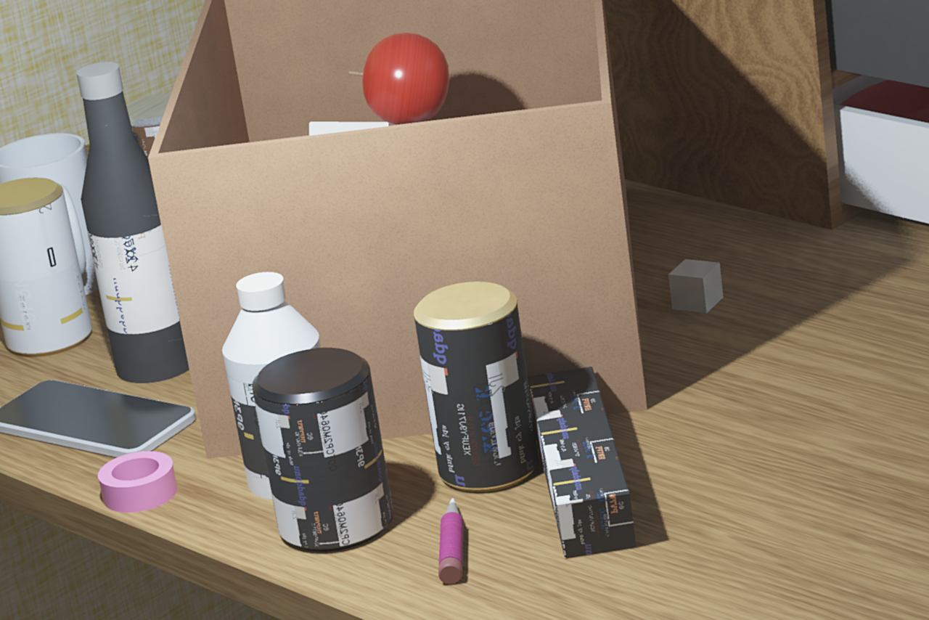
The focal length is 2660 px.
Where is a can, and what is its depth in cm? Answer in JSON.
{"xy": [323, 449], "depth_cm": 162.6}
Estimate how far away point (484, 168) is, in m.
1.712
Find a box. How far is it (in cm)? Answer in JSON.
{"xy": [580, 463], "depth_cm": 163.9}
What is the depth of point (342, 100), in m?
2.113
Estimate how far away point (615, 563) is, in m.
1.599
